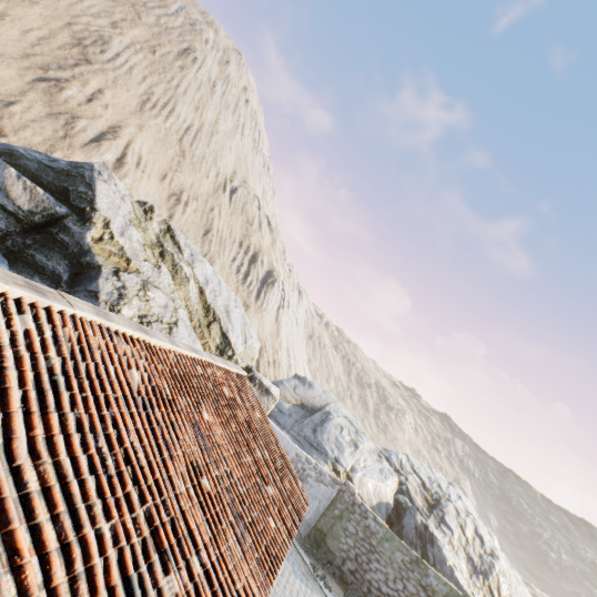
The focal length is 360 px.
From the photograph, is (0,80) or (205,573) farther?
(0,80)

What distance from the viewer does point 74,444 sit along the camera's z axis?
3427 millimetres

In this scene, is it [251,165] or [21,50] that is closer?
[21,50]

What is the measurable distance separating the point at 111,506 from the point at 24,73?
3888 cm

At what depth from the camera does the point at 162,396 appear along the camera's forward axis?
560cm

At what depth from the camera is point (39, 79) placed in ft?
97.9

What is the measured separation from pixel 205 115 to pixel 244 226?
1800 centimetres

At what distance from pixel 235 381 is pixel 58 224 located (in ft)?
32.1

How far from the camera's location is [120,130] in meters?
34.8

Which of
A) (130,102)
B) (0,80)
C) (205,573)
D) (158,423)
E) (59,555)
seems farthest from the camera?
(130,102)

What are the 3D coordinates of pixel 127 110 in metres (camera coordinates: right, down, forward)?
(-18.44, -20.29, 37.57)

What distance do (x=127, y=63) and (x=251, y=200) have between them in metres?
23.1

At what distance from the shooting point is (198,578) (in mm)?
4015

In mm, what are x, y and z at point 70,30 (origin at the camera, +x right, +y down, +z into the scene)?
(-23375, -27510, 35514)

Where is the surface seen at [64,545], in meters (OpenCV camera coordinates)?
(-1.77, 1.86, 2.85)

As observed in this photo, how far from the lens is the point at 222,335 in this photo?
18.1m

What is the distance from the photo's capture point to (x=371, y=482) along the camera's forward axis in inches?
770

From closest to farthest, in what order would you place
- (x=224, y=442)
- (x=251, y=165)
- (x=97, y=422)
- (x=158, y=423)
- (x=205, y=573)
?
(x=97, y=422) → (x=205, y=573) → (x=158, y=423) → (x=224, y=442) → (x=251, y=165)

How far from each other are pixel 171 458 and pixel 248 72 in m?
86.1

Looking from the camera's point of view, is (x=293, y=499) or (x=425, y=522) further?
(x=425, y=522)

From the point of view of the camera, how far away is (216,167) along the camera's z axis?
5079 cm

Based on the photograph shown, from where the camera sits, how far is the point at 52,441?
324 cm

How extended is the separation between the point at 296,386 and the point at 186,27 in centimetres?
6177
